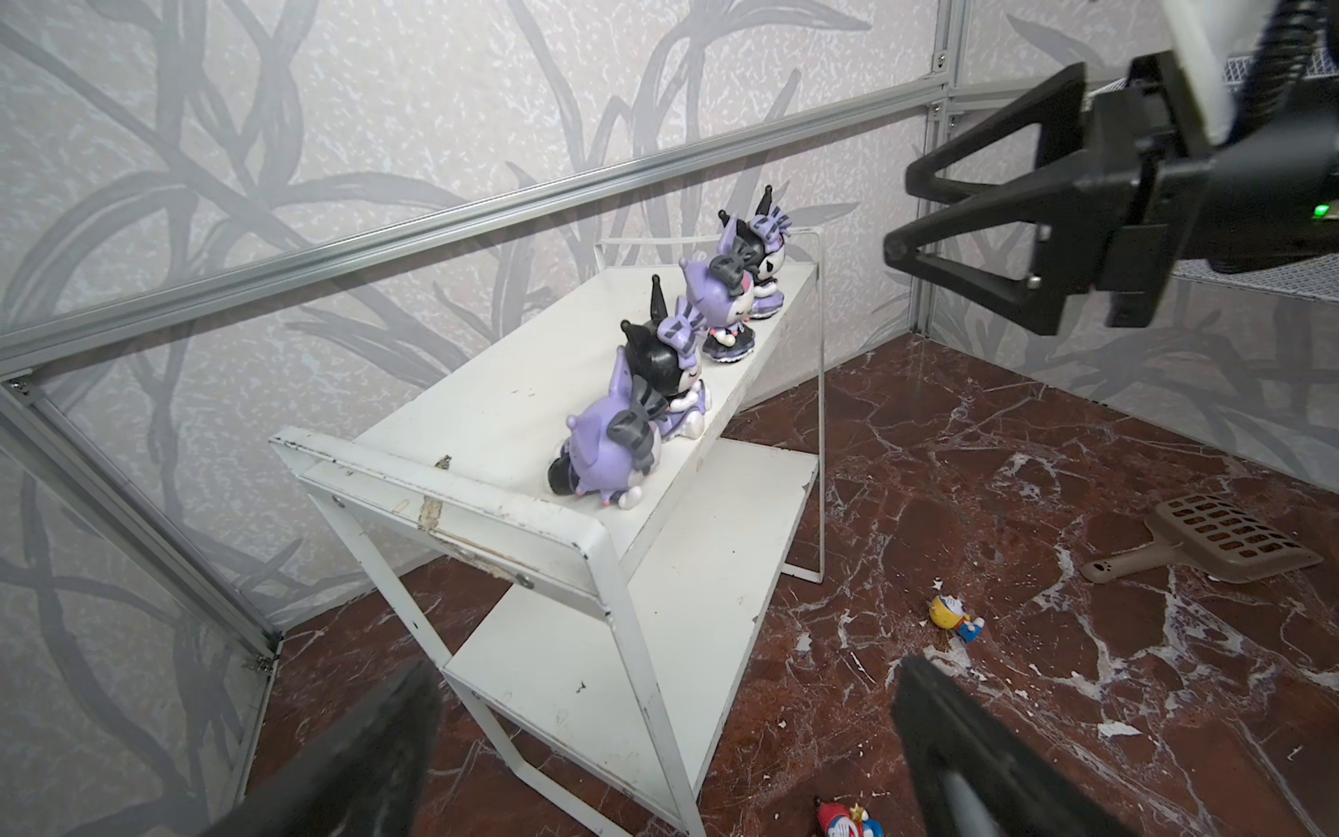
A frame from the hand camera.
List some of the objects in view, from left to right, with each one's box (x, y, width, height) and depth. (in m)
- purple cartoon figurine: [547, 347, 120, 162]; 0.160 m
- purple cartoon figurine: [621, 276, 89, 164]; 0.186 m
- purple cartoon figurine: [680, 219, 76, 144]; 0.225 m
- purple cartoon figurine: [718, 185, 73, 134]; 0.242 m
- yellow and blue figurine: [929, 595, 56, 48]; 0.446 m

